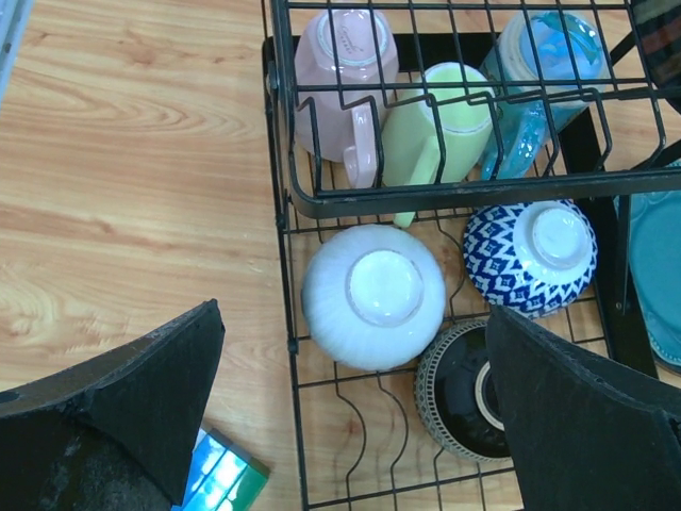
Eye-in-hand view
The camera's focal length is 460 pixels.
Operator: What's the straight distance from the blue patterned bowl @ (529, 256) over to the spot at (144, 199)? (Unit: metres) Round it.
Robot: 0.33 metres
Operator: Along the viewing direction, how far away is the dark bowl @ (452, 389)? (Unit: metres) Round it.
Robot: 0.33 metres
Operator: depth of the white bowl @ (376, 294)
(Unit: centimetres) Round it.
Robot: 32 centimetres
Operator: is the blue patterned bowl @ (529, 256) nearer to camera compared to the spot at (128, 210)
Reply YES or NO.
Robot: YES
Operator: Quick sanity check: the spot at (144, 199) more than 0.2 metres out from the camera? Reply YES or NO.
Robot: YES
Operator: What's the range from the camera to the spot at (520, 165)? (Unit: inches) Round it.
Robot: 13 inches
